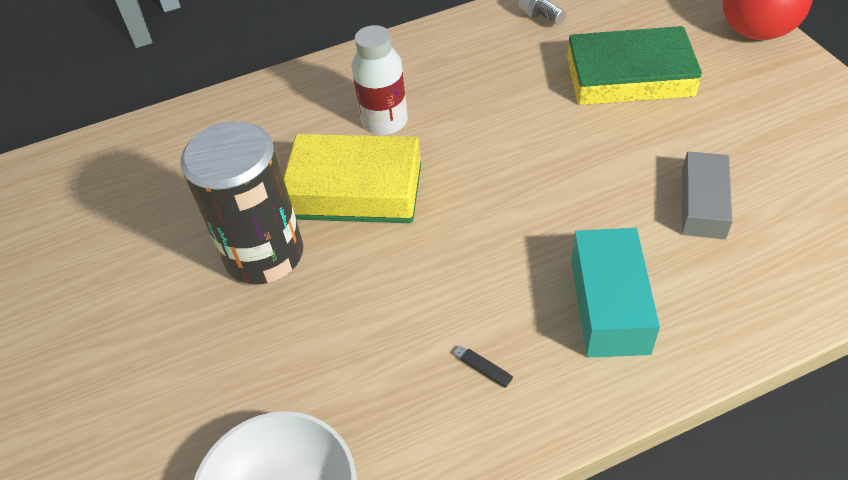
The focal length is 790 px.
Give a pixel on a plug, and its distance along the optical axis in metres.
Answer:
(484, 366), 0.565 metres

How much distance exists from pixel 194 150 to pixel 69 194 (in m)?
0.219

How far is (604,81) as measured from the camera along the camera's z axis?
0.711 m

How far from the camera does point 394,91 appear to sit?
694 millimetres

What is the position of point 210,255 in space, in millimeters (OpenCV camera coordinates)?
(-177, 13, 652)

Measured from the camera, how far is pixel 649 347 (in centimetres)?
55.9

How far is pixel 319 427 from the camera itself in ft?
1.711

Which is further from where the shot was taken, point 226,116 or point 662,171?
point 226,116

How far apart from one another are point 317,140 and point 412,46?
187 millimetres

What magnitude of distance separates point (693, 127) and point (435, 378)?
33.8 cm

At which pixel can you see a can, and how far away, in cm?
[243, 201], 55.0 cm

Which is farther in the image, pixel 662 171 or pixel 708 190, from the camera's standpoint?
pixel 662 171

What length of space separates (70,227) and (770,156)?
0.607 meters

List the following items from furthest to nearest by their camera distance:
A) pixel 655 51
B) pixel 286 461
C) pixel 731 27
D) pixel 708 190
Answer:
pixel 731 27 > pixel 655 51 > pixel 708 190 > pixel 286 461

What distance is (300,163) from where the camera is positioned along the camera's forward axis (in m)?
0.663

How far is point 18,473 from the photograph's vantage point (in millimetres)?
543

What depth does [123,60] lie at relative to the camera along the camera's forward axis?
7.166ft

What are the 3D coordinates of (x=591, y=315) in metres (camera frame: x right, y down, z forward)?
(0.116, 0.052, 0.547)

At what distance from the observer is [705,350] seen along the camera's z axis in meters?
0.566
